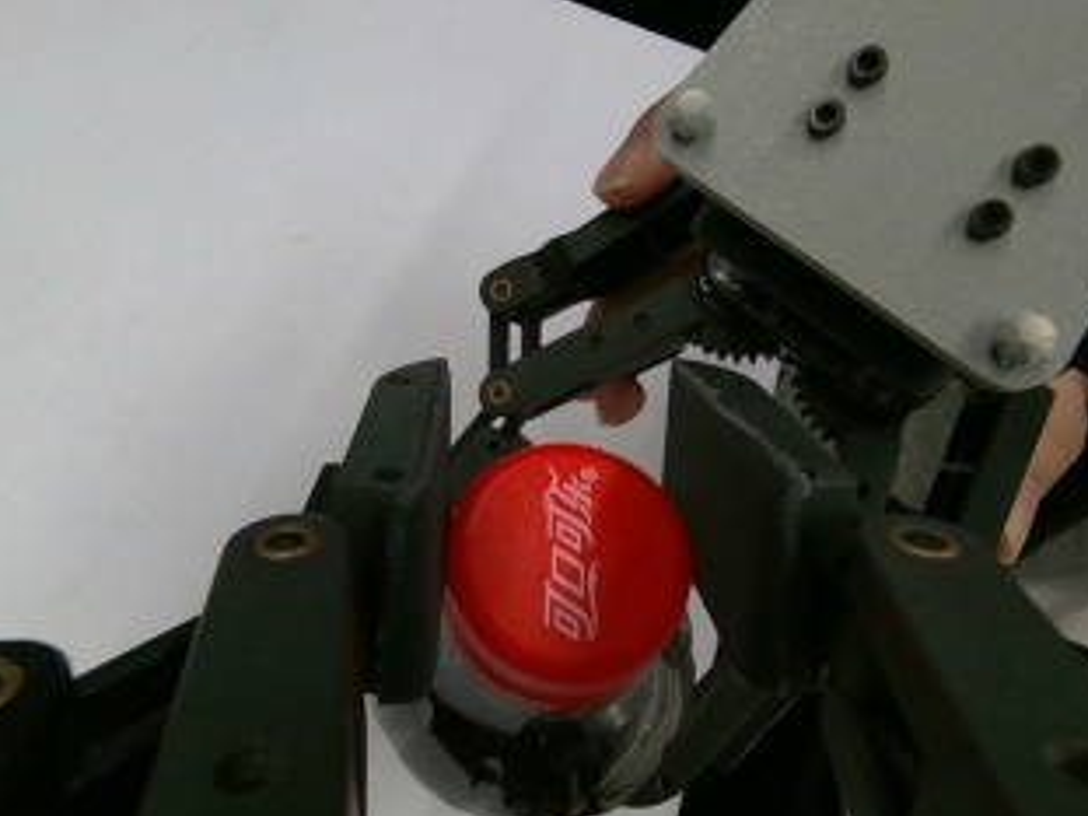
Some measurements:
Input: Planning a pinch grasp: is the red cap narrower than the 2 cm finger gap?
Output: No.
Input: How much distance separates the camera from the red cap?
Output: ~9.4 cm.
